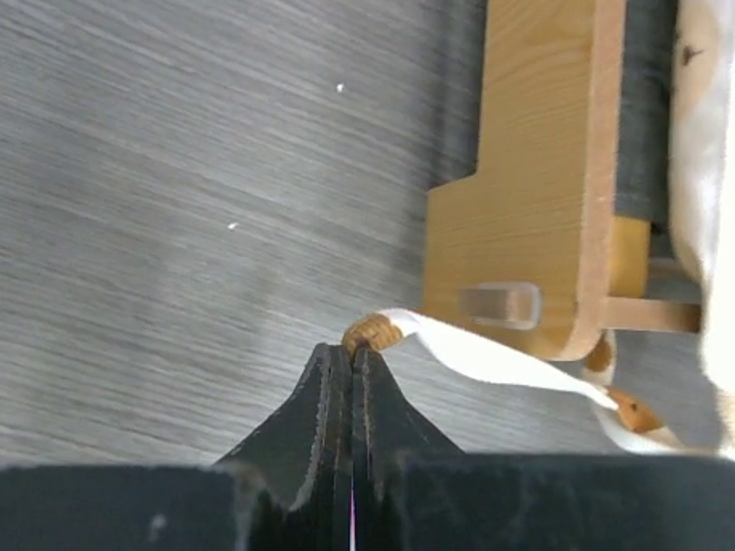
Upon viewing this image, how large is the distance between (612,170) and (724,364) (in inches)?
2.45

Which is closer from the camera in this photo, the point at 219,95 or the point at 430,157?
the point at 219,95

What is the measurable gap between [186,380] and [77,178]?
8.6 centimetres

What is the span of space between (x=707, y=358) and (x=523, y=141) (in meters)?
0.083

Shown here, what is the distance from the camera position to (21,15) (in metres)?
0.225

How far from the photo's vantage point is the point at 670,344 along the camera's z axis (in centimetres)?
31.0

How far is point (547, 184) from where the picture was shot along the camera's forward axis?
0.183m

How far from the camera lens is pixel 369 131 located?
10.41 inches

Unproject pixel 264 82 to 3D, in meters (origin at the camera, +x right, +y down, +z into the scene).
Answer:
(-0.041, -0.077, 0.251)

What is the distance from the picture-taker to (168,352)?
239mm

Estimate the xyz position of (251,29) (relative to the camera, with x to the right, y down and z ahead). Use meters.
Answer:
(-0.046, -0.098, 0.250)

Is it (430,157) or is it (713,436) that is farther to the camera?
(713,436)

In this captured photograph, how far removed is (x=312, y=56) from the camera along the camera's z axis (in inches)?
10.12

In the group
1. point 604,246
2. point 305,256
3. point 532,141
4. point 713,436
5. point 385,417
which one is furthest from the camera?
point 713,436

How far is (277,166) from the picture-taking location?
253mm

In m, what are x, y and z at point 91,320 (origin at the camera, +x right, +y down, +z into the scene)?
(-0.102, 0.017, 0.231)

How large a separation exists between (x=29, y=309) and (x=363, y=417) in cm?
17.5

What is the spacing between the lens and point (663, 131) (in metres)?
0.202

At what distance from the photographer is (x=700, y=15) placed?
0.543ft

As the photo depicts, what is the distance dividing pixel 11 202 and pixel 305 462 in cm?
19.4

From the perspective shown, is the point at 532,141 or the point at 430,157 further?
the point at 430,157

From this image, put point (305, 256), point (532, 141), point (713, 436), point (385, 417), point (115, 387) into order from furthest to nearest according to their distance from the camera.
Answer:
point (713, 436) → point (305, 256) → point (115, 387) → point (532, 141) → point (385, 417)

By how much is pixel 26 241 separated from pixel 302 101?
11.7 cm
